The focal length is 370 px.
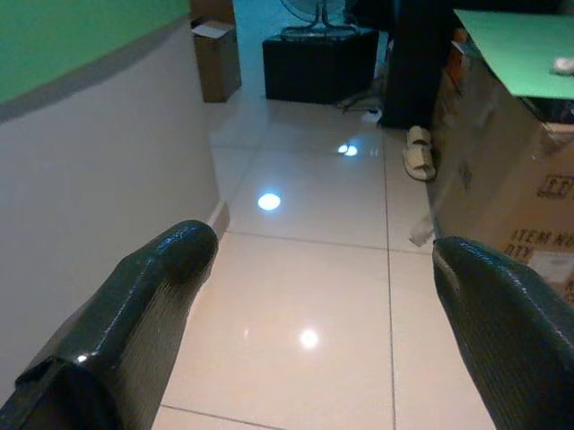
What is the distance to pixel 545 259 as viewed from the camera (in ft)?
2.523

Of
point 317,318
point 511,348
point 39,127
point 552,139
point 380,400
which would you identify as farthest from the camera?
point 317,318

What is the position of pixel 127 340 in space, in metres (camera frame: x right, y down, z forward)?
(-0.027, 0.021, 0.060)

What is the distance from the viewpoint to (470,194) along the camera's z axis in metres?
0.886

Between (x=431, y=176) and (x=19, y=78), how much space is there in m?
1.205

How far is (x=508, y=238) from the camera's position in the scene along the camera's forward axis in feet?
2.448

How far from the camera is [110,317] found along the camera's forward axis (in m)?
0.061

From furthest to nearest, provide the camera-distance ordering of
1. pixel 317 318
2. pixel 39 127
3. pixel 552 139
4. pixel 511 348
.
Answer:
pixel 317 318 → pixel 552 139 → pixel 39 127 → pixel 511 348

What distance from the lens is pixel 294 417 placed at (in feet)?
2.476

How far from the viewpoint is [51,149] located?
49.5cm

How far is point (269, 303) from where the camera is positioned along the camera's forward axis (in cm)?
94.2

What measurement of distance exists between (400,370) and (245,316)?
388 mm

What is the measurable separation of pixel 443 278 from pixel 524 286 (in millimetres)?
28

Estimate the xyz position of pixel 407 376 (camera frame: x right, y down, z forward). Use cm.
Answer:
(26.0, 35.4, 80.2)

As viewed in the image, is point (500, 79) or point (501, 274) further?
point (500, 79)

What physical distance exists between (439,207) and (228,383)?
78.8 centimetres

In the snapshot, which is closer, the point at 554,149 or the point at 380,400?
the point at 554,149

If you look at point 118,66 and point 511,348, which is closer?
point 511,348

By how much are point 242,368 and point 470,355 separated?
0.825 metres

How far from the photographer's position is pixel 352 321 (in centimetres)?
90.1

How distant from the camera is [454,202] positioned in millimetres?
993

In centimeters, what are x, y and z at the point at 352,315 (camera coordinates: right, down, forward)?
(15.4, 24.7, 91.1)

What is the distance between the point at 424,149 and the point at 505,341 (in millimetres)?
1413
